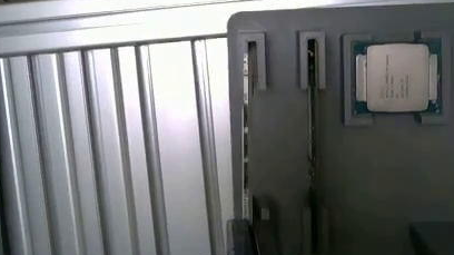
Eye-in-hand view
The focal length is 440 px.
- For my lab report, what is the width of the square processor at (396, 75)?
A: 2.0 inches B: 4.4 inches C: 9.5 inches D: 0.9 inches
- A
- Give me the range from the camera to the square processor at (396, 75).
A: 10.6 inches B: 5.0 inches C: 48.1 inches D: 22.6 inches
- A
